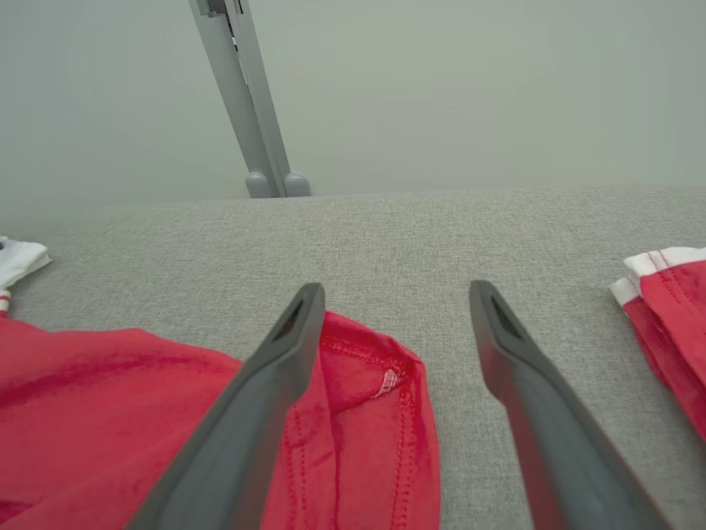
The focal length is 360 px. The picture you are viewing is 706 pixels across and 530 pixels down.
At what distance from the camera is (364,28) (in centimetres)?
46.8

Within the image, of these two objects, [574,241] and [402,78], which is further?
[402,78]

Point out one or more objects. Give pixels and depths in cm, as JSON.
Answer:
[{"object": "grey stand", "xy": [251, 96], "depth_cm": 55.6}]

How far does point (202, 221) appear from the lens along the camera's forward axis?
31.3 centimetres

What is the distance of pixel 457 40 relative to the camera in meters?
0.463

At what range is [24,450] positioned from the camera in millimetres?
151

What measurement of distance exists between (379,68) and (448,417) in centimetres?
48.1

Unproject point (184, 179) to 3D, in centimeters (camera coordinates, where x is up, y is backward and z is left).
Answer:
(15.1, -66.8, 29.8)

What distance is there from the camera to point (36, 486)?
141mm

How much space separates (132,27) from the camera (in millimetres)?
510

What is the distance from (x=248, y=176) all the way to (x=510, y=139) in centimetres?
43.9

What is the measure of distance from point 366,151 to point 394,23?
0.594ft

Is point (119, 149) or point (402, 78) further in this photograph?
point (119, 149)

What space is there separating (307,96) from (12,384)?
48.5cm

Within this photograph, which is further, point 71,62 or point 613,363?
point 71,62

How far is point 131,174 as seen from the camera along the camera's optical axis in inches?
26.30

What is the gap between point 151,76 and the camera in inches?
21.74

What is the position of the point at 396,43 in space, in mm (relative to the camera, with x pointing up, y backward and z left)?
(294, -475, -58)
